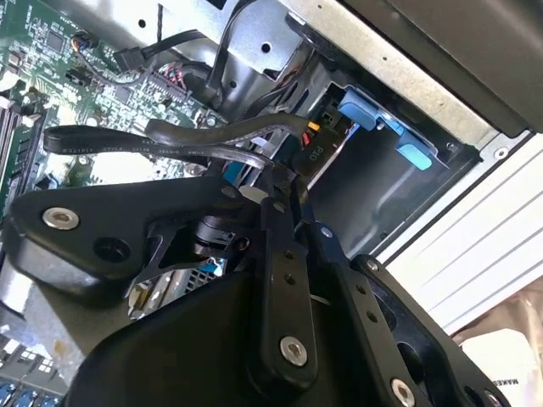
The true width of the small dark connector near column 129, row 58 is 0.7 in.
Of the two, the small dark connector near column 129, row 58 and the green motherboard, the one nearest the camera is the small dark connector.
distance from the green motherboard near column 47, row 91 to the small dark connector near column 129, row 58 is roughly 3.8 in
